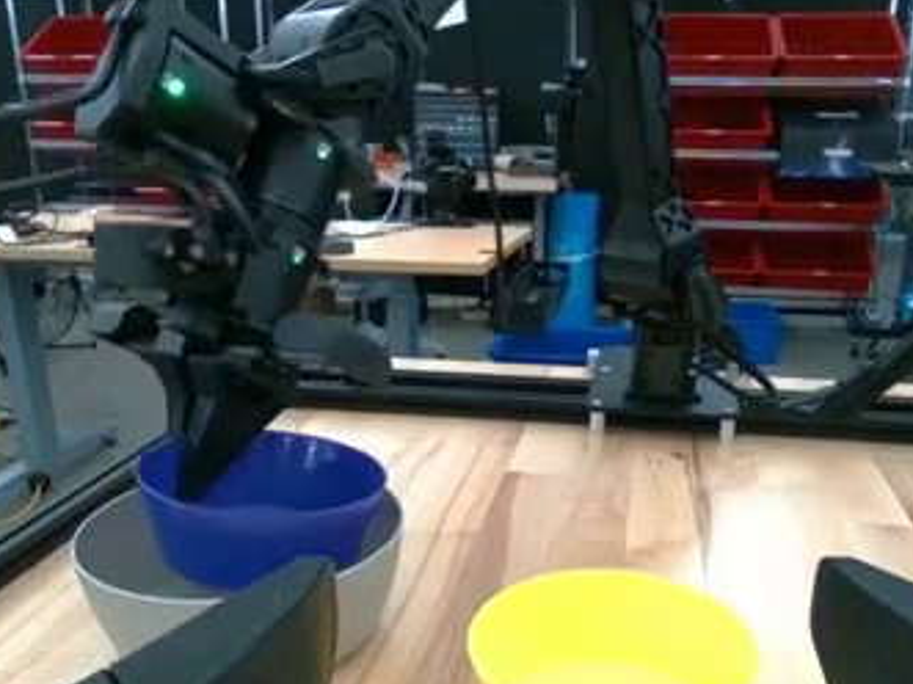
I'm trying to aim at the yellow bowl at column 613, row 657 — tell me the sideways and up/down shift. Give it in mm. A rough figure will do. Use signs: + is right and down.
Answer:
(41, 179)
Along the direction of approach, how far does the blue bowl at column 277, row 481 lie ahead of the tips? Give it in mm. A rough figure will do.
Answer:
362
What side-to-side motion aligns the claw with the blue bowl at column 277, row 481? Give it in mm. A rough figure will do. Count right as positive.
Answer:
-136
how much further forward from fingertips to the yellow bowl at column 613, row 657
Give it in mm. A rough figure will do.
Answer:
263
